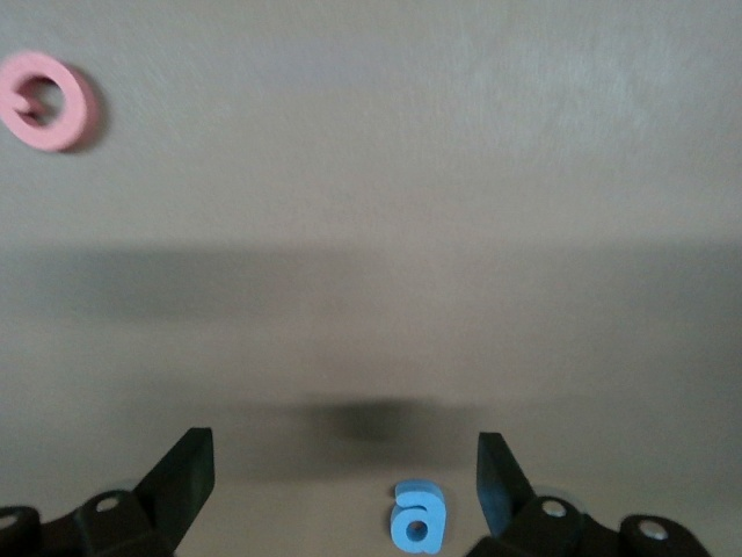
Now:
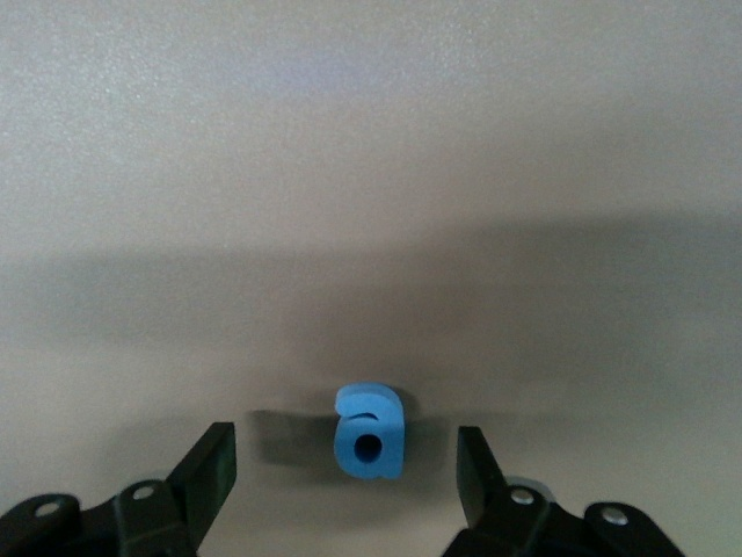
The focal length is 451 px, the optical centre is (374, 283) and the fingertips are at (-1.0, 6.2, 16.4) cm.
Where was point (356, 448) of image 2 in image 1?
[407, 530]
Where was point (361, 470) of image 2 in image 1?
[409, 547]
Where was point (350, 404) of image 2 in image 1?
[405, 498]
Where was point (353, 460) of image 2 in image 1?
[404, 538]
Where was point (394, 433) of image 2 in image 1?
[439, 520]
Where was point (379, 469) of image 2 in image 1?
[424, 546]
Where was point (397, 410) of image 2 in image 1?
[442, 503]
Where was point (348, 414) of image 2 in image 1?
[403, 505]
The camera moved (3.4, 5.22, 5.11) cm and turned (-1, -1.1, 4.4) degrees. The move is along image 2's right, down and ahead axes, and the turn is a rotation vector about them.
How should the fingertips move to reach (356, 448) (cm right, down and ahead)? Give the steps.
In image 1: (407, 530)
Lens distortion: small
With the camera's turn undone = (407, 530) rotated by (1, 1.1, -4.4) degrees = (434, 517)
Shift in x = 434 - 356 = 78 px
Pixels from centre = 434 - 374 = 60 px
Depth = (focal length · move right - pixels from centre · move ahead) / shift = (451 · 3.4 - 60 · 5.11) / 78 = (1533.4 - 306.6) / 78 = 1226.8 / 78 = 15.7 cm
Right of the camera = (x - centre x) · depth / focal length = (356 - 374) · 15.7 / 451 = -0.6 cm
Down from the camera = (y - centre y) · depth / focal length = (448 - 283) · 15.7 / 451 = 5.7 cm
Offset = (right, down, depth) - fingertips = (-0.6, 5.7, 15.7) - (-1.0, 6.2, 16.4) = (0.4, -0.5, -0.7) cm
Between the fingers? yes
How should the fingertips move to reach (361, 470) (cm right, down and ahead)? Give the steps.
In image 1: (409, 547)
Lens distortion: small
With the camera's turn undone = (409, 547) rotated by (1, 1.1, -4.4) degrees = (437, 533)
Shift in x = 437 - 361 = 76 px
Pixels from centre = 437 - 374 = 63 px
Depth = (focal length · move right - pixels from centre · move ahead) / shift = (451 · 3.4 - 63 · 5.11) / 76 = (1533.4 - 321.93) / 76 = 1211.47 / 76 = 15.9 cm
Right of the camera = (x - centre x) · depth / focal length = (361 - 374) · 15.9 / 451 = -0.5 cm
Down from the camera = (y - centre y) · depth / focal length = (470 - 283) · 15.9 / 451 = 6.6 cm
Offset = (right, down, depth) - fingertips = (-0.5, 6.6, 15.9) - (-1.0, 6.2, 16.4) = (0.5, 0.4, -0.5) cm
Between the fingers? yes
